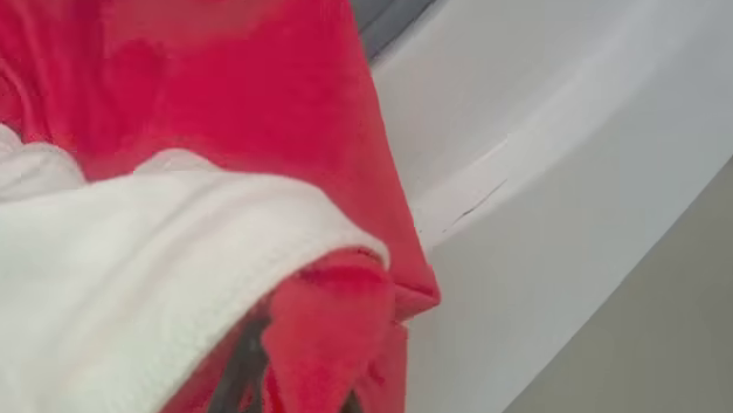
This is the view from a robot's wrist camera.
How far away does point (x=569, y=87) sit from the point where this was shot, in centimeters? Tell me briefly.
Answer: Along the camera's viewing axis, point (x=569, y=87) is 23.3 cm out.
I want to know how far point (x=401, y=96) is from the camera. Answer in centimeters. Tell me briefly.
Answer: The estimated depth of point (x=401, y=96) from the camera is 22.9 cm.
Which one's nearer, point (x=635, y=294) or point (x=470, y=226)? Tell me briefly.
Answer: Of point (x=635, y=294) and point (x=470, y=226), nearest the camera position is point (x=470, y=226).
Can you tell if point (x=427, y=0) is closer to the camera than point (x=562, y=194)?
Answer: Yep
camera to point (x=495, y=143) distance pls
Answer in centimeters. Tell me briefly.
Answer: The depth of point (x=495, y=143) is 24.3 cm.
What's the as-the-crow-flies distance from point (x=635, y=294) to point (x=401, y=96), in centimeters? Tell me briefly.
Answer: The Euclidean distance from point (x=635, y=294) to point (x=401, y=96) measures 73.5 cm.
